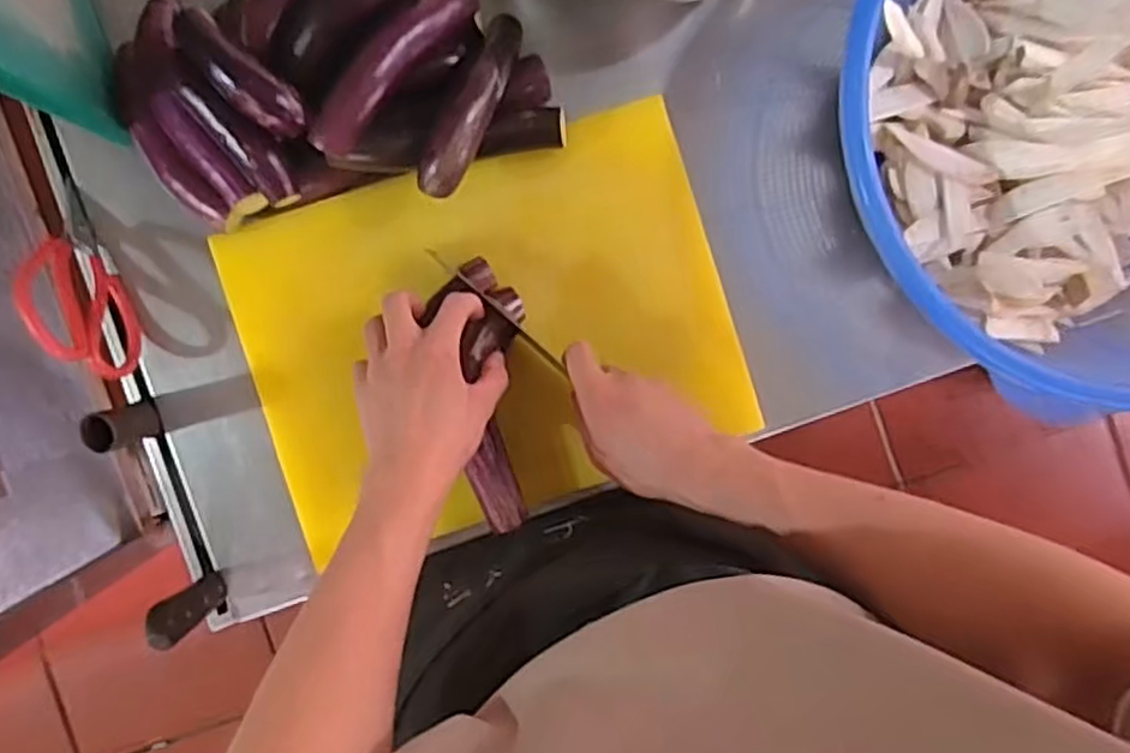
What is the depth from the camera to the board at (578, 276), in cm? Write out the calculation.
Edges: (262, 409), (715, 262)
Physical size across the view ≈ 40.5 cm
Size in pixels = √((715 − 262)² + (409 − 262)²) = 476 px
Focal length ≈ 800 px
Depth = focal length × physical size ÷ size in pixels = 800 × 40.5 ÷ 476 = 68.1 cm
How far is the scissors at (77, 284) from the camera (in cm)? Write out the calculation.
Edges: (68, 186), (119, 381)
Physical size across the view ≈ 16.1 cm
Size in pixels = √((119 − 68)² + (381 − 186)²) = 202 px
Depth = focal length × physical size ÷ size in pixels = 800 × 16.1 ÷ 202 = 63.8 cm
